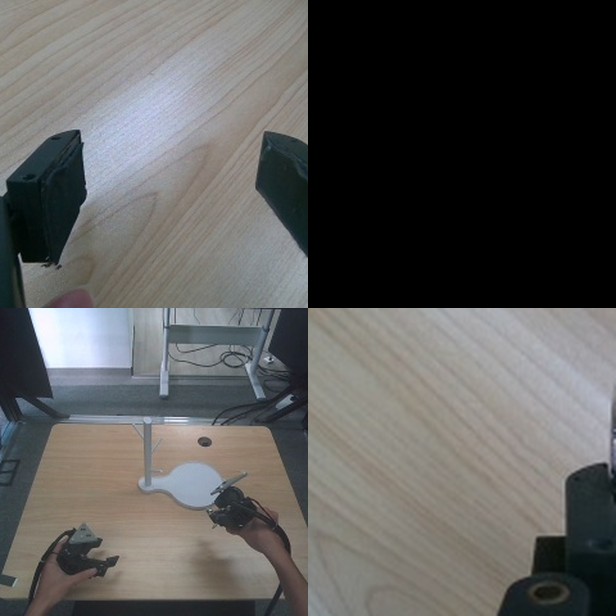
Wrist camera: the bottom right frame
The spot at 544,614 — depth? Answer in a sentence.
The depth is 67mm.
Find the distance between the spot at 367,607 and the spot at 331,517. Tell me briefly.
Best guess: 35mm.
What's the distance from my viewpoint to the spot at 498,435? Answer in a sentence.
Its depth is about 201mm.
